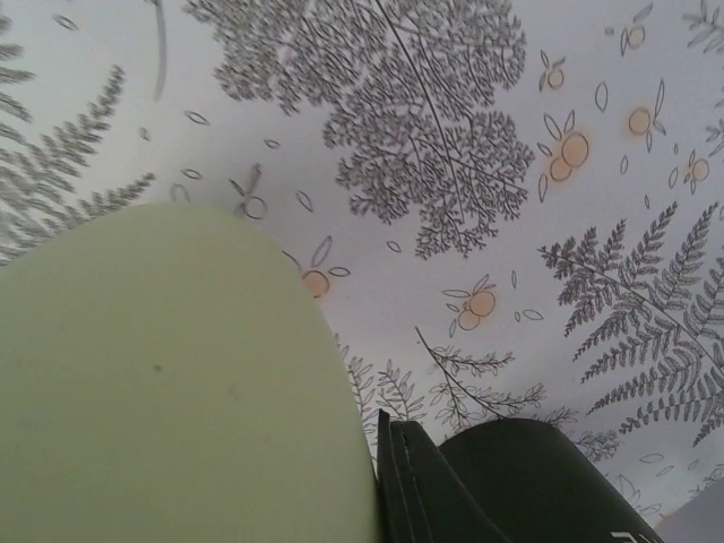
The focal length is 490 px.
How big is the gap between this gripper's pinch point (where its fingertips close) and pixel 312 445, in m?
0.02

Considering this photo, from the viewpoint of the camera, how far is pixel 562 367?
194 millimetres

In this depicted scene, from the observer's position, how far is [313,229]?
0.15 meters

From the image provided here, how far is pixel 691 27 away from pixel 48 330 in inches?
7.56

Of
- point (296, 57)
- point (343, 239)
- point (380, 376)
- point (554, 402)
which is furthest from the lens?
point (554, 402)

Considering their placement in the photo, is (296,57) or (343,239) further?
(343,239)

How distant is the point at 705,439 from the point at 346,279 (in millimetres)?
195

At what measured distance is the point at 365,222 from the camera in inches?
6.08

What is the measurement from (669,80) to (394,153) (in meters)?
0.09

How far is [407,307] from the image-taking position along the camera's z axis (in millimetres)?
169

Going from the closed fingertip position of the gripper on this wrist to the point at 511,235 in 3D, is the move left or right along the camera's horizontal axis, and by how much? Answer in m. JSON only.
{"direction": "right", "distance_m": 0.051}

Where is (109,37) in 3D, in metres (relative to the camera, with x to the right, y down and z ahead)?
(-0.064, -0.059, 0.122)

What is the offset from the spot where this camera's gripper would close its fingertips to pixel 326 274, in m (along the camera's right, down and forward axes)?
(-0.012, -0.034, 0.063)

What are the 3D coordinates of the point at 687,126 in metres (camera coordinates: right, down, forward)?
(0.111, -0.049, 0.167)

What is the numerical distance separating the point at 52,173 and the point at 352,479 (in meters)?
0.12

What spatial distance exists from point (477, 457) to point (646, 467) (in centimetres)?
10.4

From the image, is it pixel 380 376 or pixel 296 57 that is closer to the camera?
pixel 296 57

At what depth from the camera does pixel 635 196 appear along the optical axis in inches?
6.79

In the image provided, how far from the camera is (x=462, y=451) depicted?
18.5 cm

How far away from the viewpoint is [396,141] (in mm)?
147

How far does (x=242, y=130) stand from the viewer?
0.449ft

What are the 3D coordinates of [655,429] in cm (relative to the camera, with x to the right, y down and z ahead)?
(13.2, 7.1, 21.9)

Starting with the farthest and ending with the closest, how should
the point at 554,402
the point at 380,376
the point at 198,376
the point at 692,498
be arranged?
the point at 692,498 > the point at 554,402 > the point at 380,376 > the point at 198,376

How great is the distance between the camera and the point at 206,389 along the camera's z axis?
0.07m

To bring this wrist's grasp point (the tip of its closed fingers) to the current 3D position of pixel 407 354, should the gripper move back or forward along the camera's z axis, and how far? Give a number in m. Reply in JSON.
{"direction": "forward", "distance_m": 0.081}

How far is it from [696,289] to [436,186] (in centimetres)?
12.1

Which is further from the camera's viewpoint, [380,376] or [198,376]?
[380,376]
